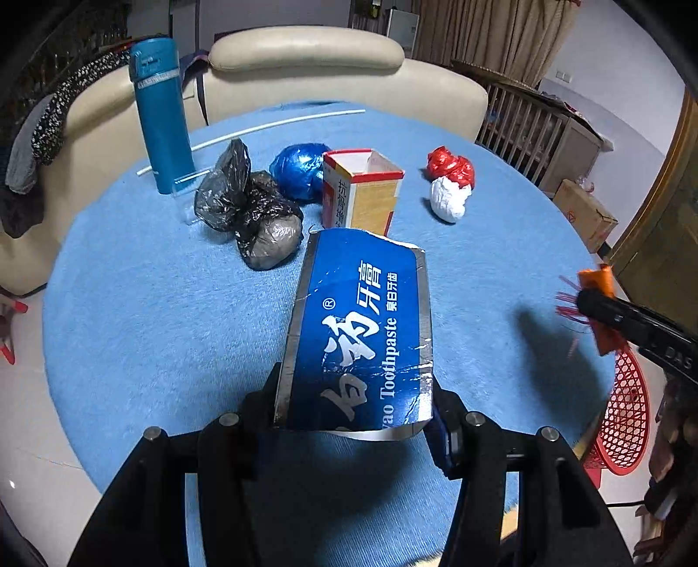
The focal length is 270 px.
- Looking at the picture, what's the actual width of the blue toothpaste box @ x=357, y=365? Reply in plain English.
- The blue toothpaste box @ x=357, y=365 is approximately 5.5 cm in width.
